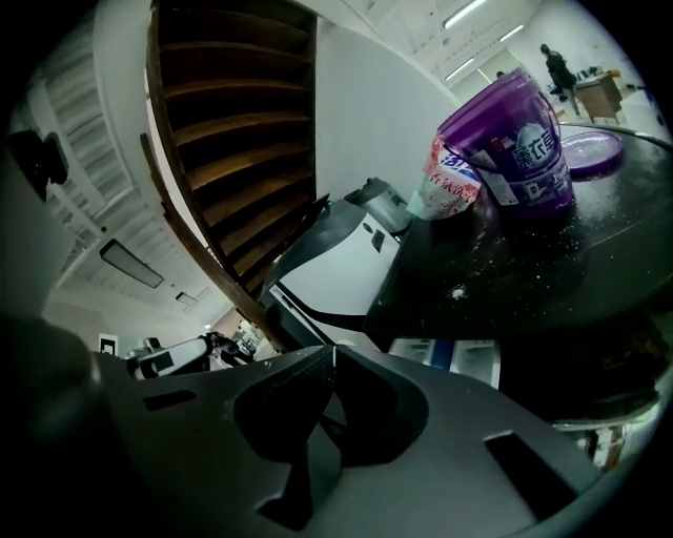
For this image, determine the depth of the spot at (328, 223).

The camera is 51.8 cm from the spot at (328, 223).

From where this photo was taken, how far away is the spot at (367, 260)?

It's 52.1 cm away.

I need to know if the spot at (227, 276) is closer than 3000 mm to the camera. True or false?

True

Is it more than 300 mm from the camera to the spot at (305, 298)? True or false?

True

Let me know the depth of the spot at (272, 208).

The depth is 147.0 cm.

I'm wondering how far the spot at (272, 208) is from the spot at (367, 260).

It comes to 132.4 cm.

